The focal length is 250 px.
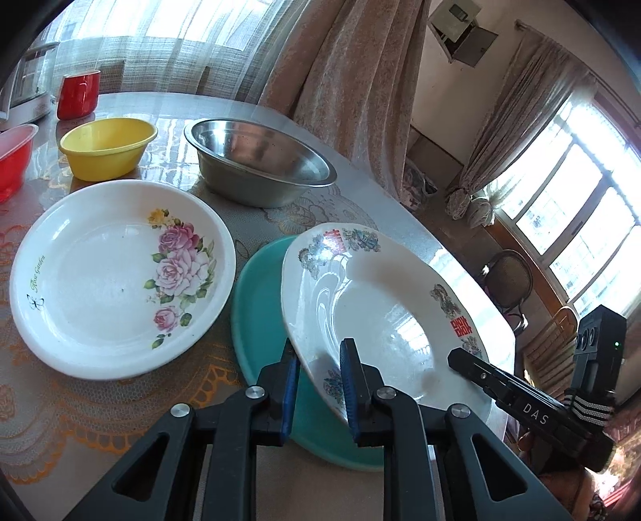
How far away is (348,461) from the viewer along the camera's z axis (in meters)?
0.102

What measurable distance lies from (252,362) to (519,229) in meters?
2.367

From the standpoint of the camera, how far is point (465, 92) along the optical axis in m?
1.407

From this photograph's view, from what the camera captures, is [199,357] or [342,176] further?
[342,176]

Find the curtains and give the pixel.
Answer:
(344, 91)

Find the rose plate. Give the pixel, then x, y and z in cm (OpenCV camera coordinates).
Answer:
[120, 276], at (-12.7, -0.2, 12.1)

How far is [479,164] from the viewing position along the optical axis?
1502 mm

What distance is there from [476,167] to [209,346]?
7.029ft

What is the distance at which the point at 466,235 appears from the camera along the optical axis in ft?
5.965

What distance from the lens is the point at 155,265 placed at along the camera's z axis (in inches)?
5.51

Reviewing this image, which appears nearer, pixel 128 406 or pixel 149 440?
pixel 149 440

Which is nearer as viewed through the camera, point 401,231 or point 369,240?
point 369,240

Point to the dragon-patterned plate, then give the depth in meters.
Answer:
(384, 316), 0.200 meters

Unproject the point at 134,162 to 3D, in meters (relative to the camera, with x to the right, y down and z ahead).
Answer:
(-0.184, -0.116, 0.174)

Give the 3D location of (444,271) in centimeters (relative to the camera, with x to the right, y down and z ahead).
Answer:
(21.6, -1.3, 38.2)

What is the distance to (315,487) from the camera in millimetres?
97

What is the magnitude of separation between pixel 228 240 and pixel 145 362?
0.305 feet

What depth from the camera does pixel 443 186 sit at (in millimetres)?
1910

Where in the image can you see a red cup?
(78,94)

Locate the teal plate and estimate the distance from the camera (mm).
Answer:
[256,320], 145 mm

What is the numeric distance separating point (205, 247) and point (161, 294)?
0.149ft

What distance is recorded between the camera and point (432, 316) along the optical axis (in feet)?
0.718

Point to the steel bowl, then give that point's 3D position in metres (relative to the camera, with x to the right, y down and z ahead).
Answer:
(260,160), at (-0.073, -0.149, 0.278)
